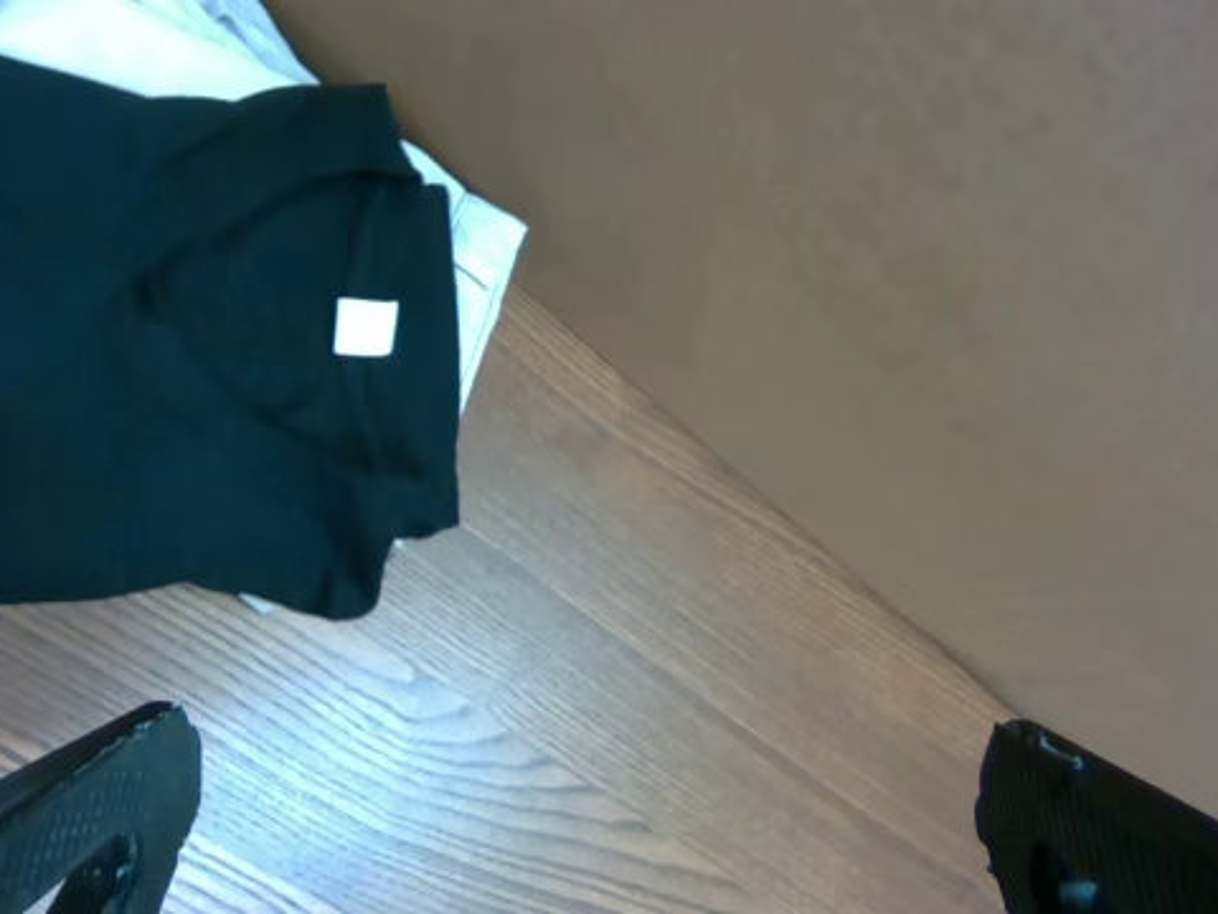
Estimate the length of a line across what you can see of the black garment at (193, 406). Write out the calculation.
Physical size ≈ 21.5 cm
Edge pixels: (190, 579), (201, 99)
Apparent size = √((201 − 190)² + (579 − 99)²) = 480 px
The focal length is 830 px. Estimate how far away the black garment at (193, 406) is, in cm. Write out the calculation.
Distance from the camera = focal length × physical size ÷ apparent size = 830 × 21.5 ÷ 480 = 37.2 cm
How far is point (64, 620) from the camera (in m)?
0.392
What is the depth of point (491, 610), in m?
0.504
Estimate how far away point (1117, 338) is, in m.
0.379
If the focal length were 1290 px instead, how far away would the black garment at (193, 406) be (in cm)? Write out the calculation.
Distance from the camera = focal length × physical size ÷ apparent size = 1290 × 21.5 ÷ 480 = 57.8 cm
